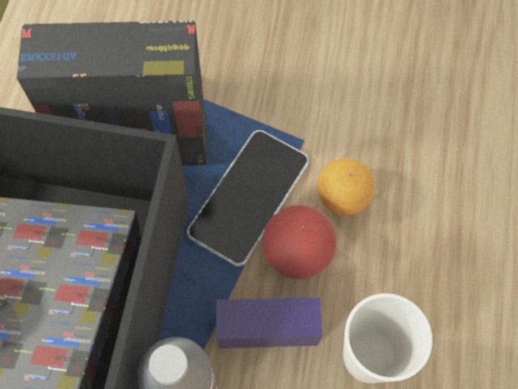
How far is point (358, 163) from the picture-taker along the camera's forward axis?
2.550 feet

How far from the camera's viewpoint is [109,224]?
27.91 inches

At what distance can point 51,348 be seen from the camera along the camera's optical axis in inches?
24.41

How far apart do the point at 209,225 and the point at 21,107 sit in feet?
0.926

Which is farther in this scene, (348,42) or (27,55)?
(348,42)

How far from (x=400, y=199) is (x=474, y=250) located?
101 millimetres

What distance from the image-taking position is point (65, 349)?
2.030ft

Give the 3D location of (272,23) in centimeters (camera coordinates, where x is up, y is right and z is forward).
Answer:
(22.3, 1.7, 91.2)

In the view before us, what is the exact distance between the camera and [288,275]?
74.2 cm

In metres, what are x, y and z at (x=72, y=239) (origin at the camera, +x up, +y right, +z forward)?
(-0.045, -0.186, 0.697)

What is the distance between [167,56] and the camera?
0.652 meters

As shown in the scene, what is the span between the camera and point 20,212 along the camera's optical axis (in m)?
0.720

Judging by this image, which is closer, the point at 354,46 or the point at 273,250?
the point at 273,250

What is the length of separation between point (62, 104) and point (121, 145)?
72 mm

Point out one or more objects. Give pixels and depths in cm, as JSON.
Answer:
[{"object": "phone", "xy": [248, 198], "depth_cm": 80.8}, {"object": "box", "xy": [119, 77], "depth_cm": 64.6}]

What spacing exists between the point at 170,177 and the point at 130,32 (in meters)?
0.141

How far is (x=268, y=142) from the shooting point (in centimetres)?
83.6
